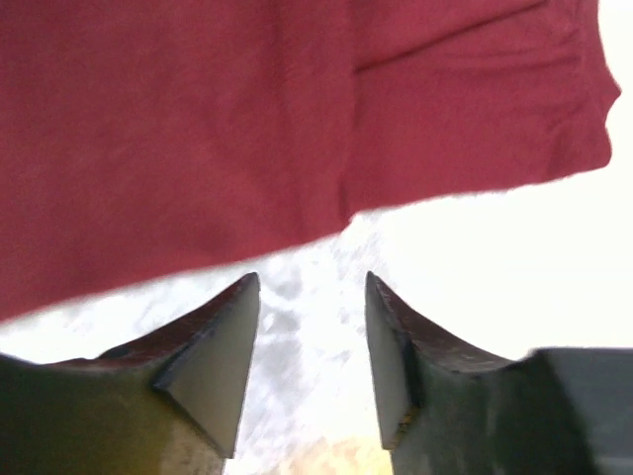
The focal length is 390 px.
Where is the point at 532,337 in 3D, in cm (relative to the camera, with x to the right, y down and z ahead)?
(18.3, 9.0, 33.8)

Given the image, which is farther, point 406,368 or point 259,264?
point 259,264

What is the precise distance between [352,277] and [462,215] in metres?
0.088

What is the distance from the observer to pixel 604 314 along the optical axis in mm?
370

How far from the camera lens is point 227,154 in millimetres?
187

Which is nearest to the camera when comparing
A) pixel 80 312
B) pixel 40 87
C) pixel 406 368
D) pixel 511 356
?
pixel 406 368

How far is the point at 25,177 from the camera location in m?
0.158

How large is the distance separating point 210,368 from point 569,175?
0.292 m

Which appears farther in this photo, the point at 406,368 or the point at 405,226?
the point at 405,226

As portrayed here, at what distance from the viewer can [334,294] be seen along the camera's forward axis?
0.240m

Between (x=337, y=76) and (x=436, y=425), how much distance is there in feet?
0.570

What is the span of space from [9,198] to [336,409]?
223 millimetres

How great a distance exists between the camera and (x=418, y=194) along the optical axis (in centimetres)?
23.8

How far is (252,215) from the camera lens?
0.655 feet

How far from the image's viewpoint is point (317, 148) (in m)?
0.203

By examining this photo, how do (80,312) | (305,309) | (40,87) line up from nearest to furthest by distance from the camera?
(40,87) → (80,312) → (305,309)

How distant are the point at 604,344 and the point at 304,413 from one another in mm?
312

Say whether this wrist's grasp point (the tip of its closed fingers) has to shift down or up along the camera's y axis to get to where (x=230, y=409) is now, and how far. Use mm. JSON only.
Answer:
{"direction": "down", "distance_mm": 30}

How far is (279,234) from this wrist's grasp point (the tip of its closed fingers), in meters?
0.065

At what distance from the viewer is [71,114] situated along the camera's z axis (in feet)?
0.518

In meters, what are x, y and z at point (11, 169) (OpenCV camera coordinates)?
(-0.126, -0.027, 0.155)

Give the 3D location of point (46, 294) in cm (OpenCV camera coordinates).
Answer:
(-12.5, 2.7, 17.3)

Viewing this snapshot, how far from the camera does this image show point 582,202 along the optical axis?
31.1 centimetres

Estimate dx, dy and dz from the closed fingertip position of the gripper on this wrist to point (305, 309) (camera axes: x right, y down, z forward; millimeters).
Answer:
(-6, 26, 85)

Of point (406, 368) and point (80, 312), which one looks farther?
point (80, 312)

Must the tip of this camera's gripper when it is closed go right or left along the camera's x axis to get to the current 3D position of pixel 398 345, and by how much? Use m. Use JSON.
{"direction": "right", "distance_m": 0.021}

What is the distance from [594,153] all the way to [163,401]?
0.321 metres
